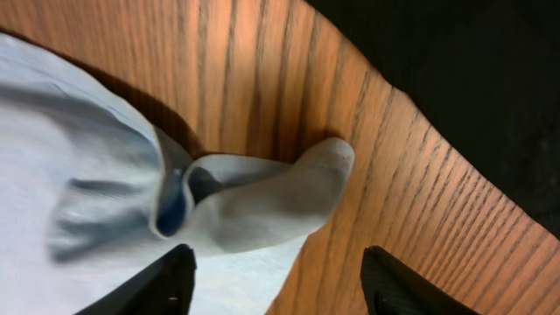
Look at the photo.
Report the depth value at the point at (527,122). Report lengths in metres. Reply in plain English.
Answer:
From the lens, the point at (527,122) is about 0.096 metres away.
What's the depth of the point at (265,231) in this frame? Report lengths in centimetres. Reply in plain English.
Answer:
Relative to the camera, the point at (265,231) sits at a depth of 11.1 centimetres.
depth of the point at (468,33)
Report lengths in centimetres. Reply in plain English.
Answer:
The point at (468,33) appears at a camera distance of 8.6 centimetres.
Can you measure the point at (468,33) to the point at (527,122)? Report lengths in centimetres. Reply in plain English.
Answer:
The estimated distance from the point at (527,122) to the point at (468,33) is 3.8 centimetres.
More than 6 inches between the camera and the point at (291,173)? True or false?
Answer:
False
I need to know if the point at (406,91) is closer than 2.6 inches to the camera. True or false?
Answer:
False
